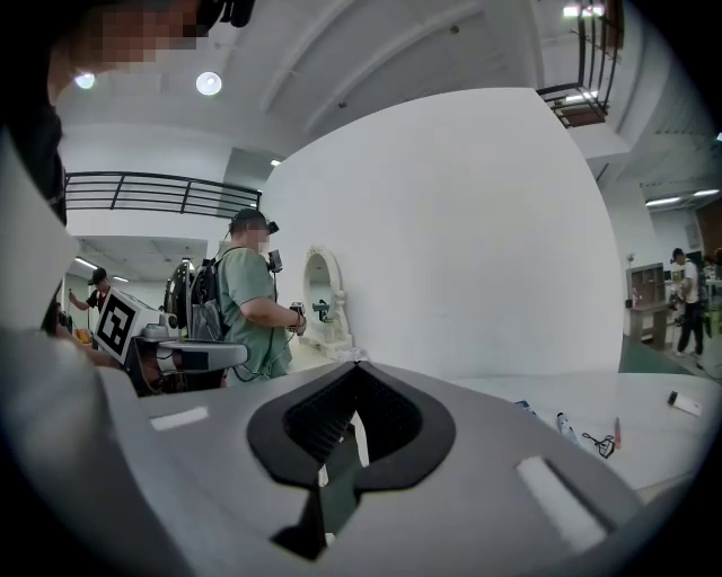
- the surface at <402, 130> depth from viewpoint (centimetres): 82.5
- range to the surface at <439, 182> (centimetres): 70.7
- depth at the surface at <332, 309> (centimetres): 116.4
